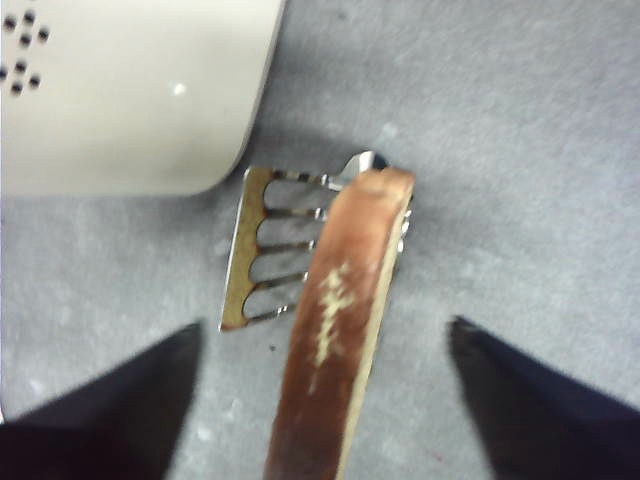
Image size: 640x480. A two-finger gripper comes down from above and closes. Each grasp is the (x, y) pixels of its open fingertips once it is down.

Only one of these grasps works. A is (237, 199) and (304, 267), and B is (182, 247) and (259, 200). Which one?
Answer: A

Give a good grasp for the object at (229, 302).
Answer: [[251, 325], [284, 159]]

